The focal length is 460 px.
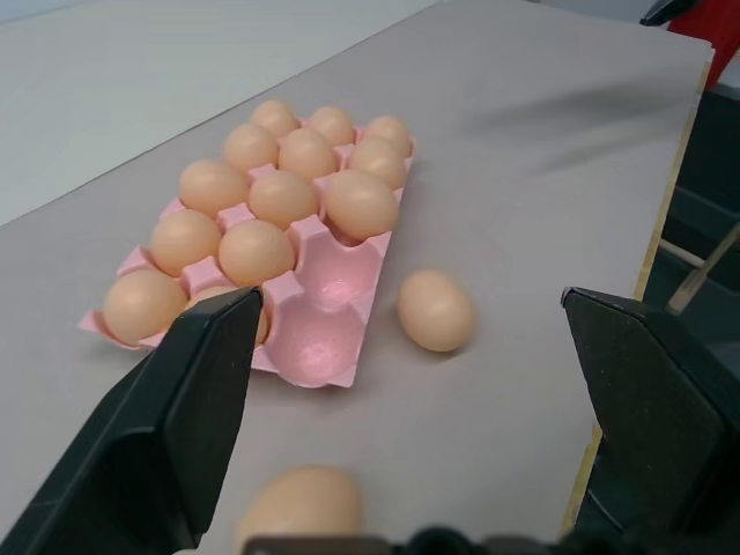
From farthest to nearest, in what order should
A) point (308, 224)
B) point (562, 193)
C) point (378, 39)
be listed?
point (378, 39) > point (562, 193) > point (308, 224)

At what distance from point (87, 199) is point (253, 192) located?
0.140m

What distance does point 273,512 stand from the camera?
15.6 cm

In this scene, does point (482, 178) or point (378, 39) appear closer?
point (482, 178)

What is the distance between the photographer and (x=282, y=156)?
0.297 meters

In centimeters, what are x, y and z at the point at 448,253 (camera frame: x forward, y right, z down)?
(29.5, 5.1, -1.8)

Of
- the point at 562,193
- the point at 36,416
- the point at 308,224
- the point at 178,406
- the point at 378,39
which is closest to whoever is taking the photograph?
the point at 178,406

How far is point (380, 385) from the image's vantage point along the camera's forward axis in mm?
223

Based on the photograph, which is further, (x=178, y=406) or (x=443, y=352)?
(x=443, y=352)

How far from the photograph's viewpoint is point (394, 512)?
0.184 metres

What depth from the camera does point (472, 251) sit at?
298mm

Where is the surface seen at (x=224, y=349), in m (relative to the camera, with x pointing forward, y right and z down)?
(0.079, -0.025, 0.012)

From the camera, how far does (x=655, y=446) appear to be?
0.237ft

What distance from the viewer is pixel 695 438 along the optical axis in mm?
63

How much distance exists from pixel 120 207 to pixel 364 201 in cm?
17.6

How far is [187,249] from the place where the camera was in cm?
23.5

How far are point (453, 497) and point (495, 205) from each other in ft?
0.705

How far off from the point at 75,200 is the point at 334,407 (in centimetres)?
24.1

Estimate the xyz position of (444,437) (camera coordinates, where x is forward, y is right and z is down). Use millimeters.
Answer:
(206, 34, 71)

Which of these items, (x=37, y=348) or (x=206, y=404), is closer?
(x=206, y=404)

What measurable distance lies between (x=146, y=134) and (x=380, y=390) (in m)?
0.305

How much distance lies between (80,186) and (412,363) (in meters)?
0.270

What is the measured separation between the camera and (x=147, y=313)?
20.6 centimetres
